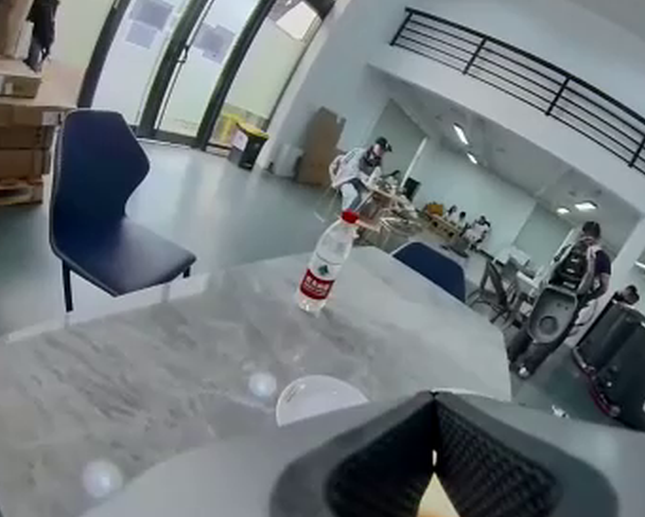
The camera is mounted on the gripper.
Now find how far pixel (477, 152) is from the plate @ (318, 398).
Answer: 19.7 feet
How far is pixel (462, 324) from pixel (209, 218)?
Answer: 7.5 feet
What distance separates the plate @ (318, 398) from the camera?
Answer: 1.4 feet
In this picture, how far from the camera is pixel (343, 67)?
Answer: 13.5 feet
